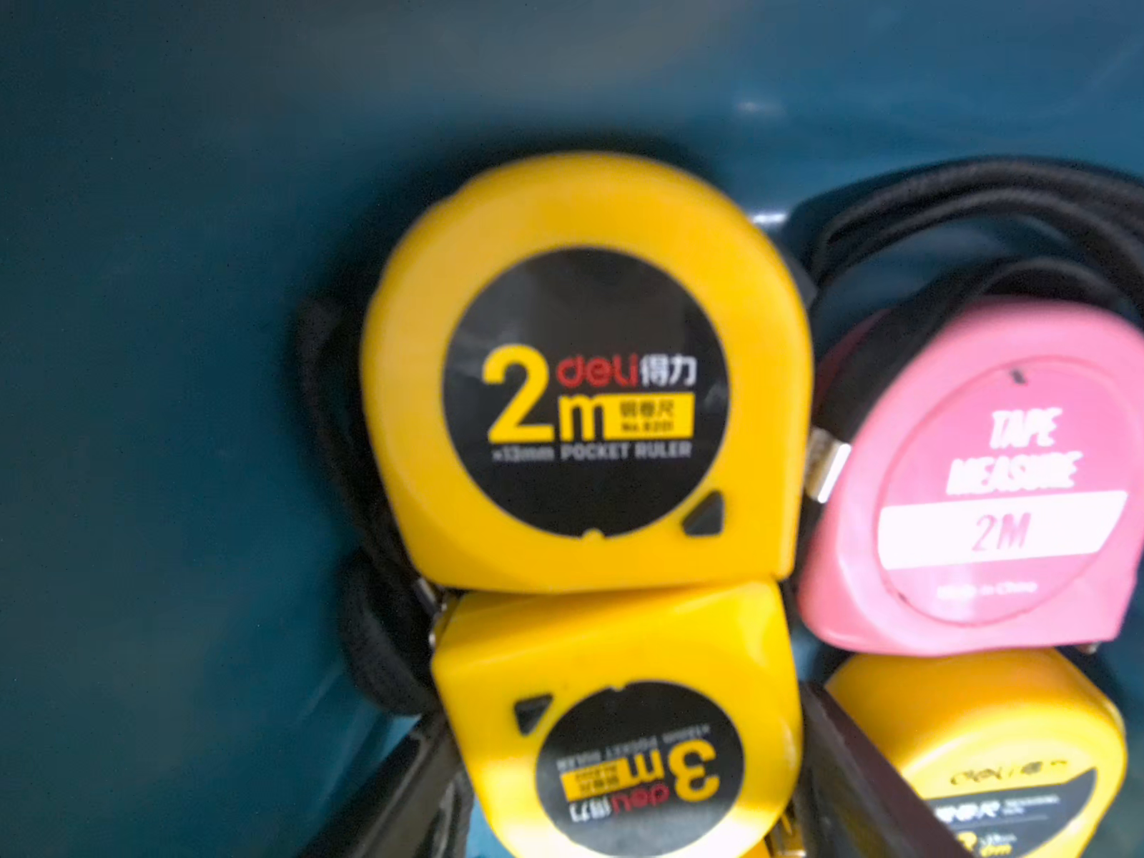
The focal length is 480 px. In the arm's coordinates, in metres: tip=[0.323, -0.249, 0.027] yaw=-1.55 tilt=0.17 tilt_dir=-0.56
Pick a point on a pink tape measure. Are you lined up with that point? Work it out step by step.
Pink tape measure: at (992, 475)
Where the gripper would land: (610, 701)
Error right in the picture: about 0.063 m
Error up in the picture: about 0.046 m
Picture right, in the arm's axes = (cos(yaw), sin(yaw)) = (cos(-1.55), sin(-1.55)) = (0.021, -1.000)
Picture up, in the arm's axes = (-sin(yaw), cos(yaw)) = (1.000, 0.021)
Move = error right * picture right + error up * picture up = 0.063 * (0.021, -1.000) + 0.046 * (1.000, 0.021) = (0.047, -0.062) m
Target = tip + move = (0.323, -0.249) + (0.047, -0.062) = (0.370, -0.311) m
Length of the move = sqrt(0.047^2 + (-0.062)^2) = 0.078 m
Lined up (within 0.02 m)? 0.078 >= 0.02, so no
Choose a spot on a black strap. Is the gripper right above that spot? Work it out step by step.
Black strap: at (1097, 222)
Where the gripper would land: (610, 701)
Error right in the picture: about 0.076 m
Error up in the picture: about 0.082 m
Picture right, in the arm's axes = (cos(yaw), sin(yaw)) = (cos(-1.55), sin(-1.55)) = (0.021, -1.000)
Picture up, in the arm's axes = (-sin(yaw), cos(yaw)) = (1.000, 0.021)
Move = error right * picture right + error up * picture up = 0.076 * (0.021, -1.000) + 0.082 * (1.000, 0.021) = (0.084, -0.074) m
Target = tip + move = (0.323, -0.249) + (0.084, -0.074) = (0.407, -0.323) m
Length of the move = sqrt(0.084^2 + (-0.074)^2) = 0.112 m
Lined up (within 0.02 m)? 0.112 >= 0.02, so no
